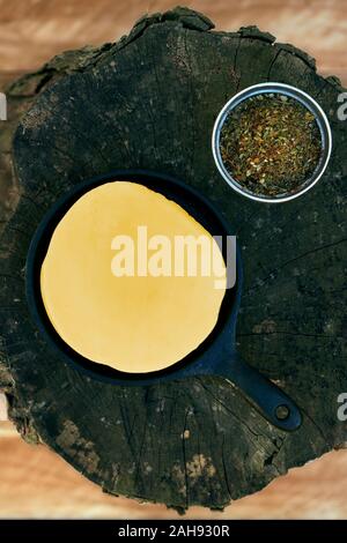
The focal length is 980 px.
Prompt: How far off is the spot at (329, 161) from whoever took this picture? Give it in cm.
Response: 73.7

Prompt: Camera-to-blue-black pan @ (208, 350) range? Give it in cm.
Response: 69.7

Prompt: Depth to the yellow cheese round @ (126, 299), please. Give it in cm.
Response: 69.5

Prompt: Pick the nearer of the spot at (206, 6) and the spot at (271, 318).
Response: spot at (271, 318)

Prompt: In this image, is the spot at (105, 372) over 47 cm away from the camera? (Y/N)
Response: Y

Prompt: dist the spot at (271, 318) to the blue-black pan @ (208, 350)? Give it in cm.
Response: 6.8

